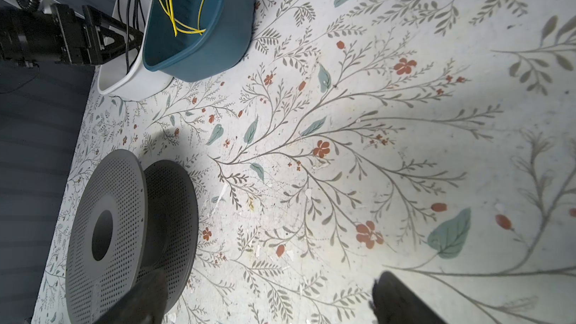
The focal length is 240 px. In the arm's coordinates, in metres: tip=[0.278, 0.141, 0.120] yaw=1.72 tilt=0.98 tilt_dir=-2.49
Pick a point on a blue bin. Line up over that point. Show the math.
Blue bin: at (192, 56)
Where the gripper would land: (352, 263)
Gap right in the picture ~ -0.140 m
Gap up in the picture ~ 0.204 m
Picture right, in the arm's axes = (cos(yaw), sin(yaw)) = (cos(1.72), sin(1.72)) = (-0.149, 0.989)
Picture up, in the arm's axes = (-sin(yaw), cos(yaw)) = (-0.989, -0.149)
Move = gap right * picture right + gap up * picture up = -0.140 * (-0.149, 0.989) + 0.204 * (-0.989, -0.149) = (-0.181, -0.169) m
New position = tip + move = (0.278, 0.141) + (-0.181, -0.169) = (0.097, -0.028) m
Length of the move = sqrt((-0.181)**2 + (-0.169)**2) = 0.248 m
Lined up to begin with (within 0.02 m)? 0.248 >= 0.02, so no
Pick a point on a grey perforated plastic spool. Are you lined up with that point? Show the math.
Grey perforated plastic spool: at (173, 202)
Where the gripper would land: (352, 263)
Gap right in the picture ~ -0.232 m
Gap up in the picture ~ 0.062 m
Picture right, in the arm's axes = (cos(yaw), sin(yaw)) = (cos(1.72), sin(1.72)) = (-0.149, 0.989)
Picture up, in the arm's axes = (-sin(yaw), cos(yaw)) = (-0.989, -0.149)
Move = gap right * picture right + gap up * picture up = -0.232 * (-0.149, 0.989) + 0.062 * (-0.989, -0.149) = (-0.027, -0.239) m
New position = tip + move = (0.278, 0.141) + (-0.027, -0.239) = (0.251, -0.098) m
Length of the move = sqrt((-0.027)**2 + (-0.239)**2) = 0.241 m
Lined up (within 0.02 m)? 0.241 >= 0.02, so no
